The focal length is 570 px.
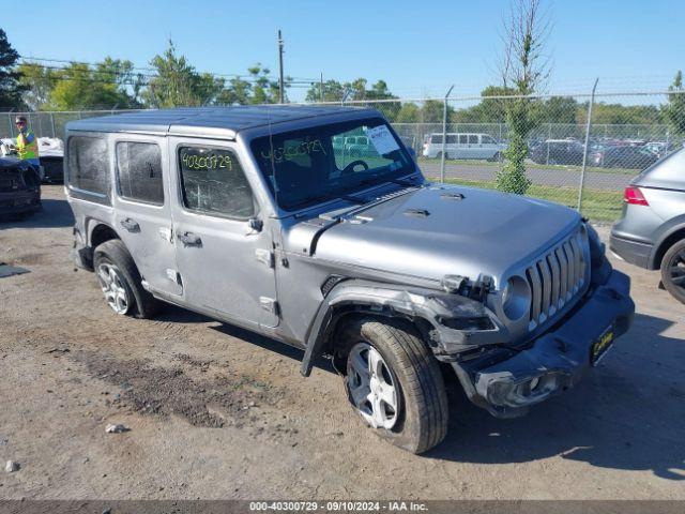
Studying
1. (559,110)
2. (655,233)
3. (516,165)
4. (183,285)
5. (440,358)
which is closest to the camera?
(440,358)

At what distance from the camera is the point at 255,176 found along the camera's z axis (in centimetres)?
396

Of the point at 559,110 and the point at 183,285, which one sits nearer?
the point at 183,285

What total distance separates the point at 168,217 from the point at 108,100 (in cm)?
7260

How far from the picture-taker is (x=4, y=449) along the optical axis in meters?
3.71

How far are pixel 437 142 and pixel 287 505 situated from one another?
66.9ft

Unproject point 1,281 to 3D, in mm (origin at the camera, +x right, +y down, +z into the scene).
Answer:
(-4420, 312, 7379)

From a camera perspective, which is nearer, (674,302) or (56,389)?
(56,389)

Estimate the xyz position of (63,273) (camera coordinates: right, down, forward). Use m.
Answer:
(-3.75, 0.22, 7.65)

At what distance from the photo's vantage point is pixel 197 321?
5.83m

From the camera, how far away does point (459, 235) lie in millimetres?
3391

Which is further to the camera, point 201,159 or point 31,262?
point 31,262

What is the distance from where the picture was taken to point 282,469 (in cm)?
341

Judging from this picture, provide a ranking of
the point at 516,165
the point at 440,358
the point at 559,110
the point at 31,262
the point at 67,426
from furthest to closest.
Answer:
the point at 559,110 > the point at 516,165 > the point at 31,262 > the point at 67,426 > the point at 440,358

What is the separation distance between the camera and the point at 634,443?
3516 mm

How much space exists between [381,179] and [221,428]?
2.28 metres

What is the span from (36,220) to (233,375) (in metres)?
8.62

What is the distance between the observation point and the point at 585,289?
155 inches

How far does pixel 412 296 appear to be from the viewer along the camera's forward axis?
3.10 meters

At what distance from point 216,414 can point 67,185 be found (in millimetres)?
3527

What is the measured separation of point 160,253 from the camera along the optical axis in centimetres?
493

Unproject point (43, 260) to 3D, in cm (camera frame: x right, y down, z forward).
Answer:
(-435, 5, 828)

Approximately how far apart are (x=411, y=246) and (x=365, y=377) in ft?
3.09
